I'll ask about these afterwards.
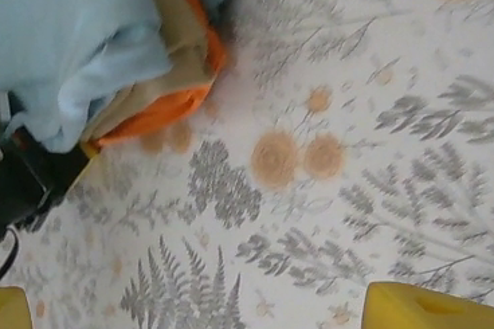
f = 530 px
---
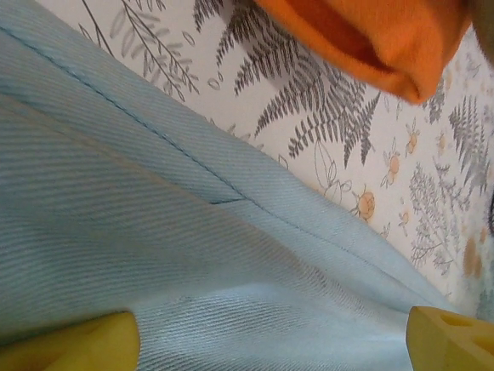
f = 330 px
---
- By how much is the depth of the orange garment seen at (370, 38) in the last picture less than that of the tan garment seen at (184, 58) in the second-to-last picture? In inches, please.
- 10.1 in.
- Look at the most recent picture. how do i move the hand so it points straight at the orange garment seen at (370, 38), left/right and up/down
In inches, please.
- Right: 1.3 in, then up: 2.9 in.
